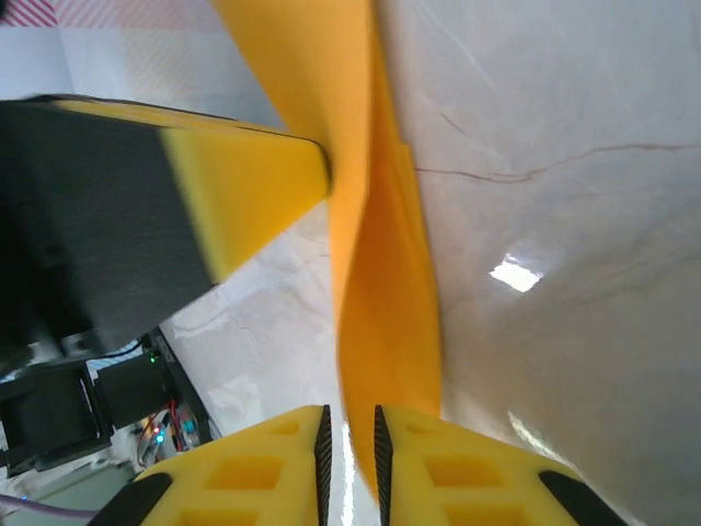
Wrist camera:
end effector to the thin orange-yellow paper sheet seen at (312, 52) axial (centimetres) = 5
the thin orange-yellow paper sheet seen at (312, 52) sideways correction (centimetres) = 1 to the left
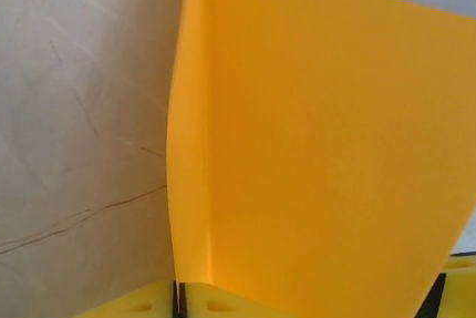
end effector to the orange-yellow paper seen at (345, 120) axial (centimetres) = 3
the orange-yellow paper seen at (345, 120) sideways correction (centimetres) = 4 to the right
